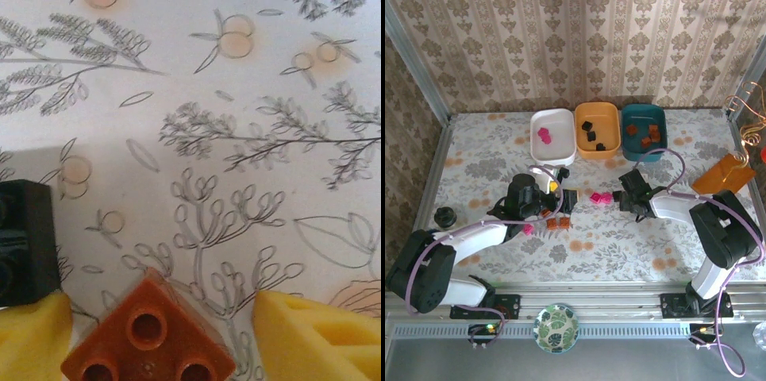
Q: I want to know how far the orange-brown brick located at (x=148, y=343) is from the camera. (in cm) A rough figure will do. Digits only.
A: 7
